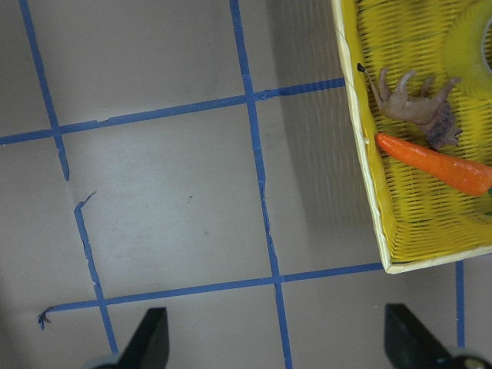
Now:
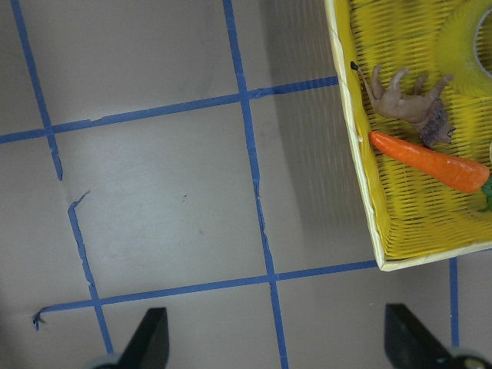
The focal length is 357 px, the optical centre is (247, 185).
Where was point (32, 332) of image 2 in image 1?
[38, 332]
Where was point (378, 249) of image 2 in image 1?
[384, 251]
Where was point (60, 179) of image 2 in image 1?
[66, 179]
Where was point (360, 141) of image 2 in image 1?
[366, 142]
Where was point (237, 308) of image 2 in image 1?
[242, 309]
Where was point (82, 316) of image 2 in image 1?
[87, 316]
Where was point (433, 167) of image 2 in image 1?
[439, 170]
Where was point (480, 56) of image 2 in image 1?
[487, 58]
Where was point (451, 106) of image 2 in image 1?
[458, 108]
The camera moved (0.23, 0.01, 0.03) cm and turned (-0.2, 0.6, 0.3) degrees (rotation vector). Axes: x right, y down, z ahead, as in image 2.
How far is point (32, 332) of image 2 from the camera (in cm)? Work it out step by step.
In image 1: (38, 332)
Lens distortion: small
With the camera's turn undone = (38, 332) rotated by (0.2, -0.6, -0.3) degrees = (34, 333)
Disparity in x = 34 - 32 = 2 px, too small to triangulate
Estimated depth: about 50.4 cm
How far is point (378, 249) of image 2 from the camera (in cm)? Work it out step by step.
In image 1: (384, 251)
Lens distortion: small
With the camera's turn undone = (384, 251) rotated by (0.2, -0.6, -0.3) degrees = (380, 249)
Disparity in x = 380 - 378 = 2 px, too small to triangulate
Estimated depth: about 37.8 cm
